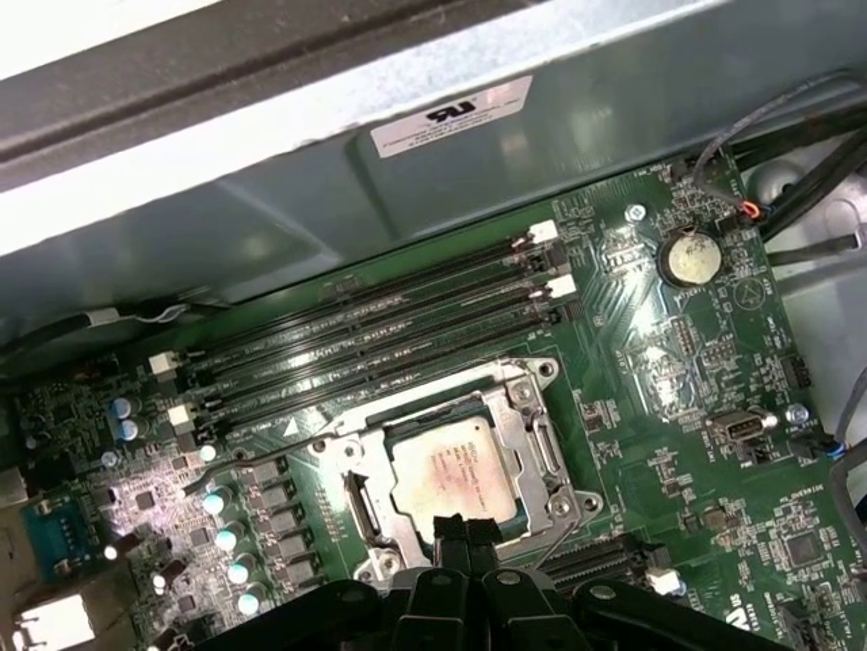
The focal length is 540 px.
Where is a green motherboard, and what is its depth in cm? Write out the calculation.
Location: (618, 292)
Opposite edges: (130, 604), (807, 390)
Apparent size = √((807 − 130)² + (604 − 390)²) = 710 px
Real size ≈ 28.3 cm
Distance = focal length × real size ÷ apparent size = 540 × 28.3 ÷ 710 = 21.5 cm
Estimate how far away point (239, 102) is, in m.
0.06
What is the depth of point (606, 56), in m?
0.10
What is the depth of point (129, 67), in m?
0.06
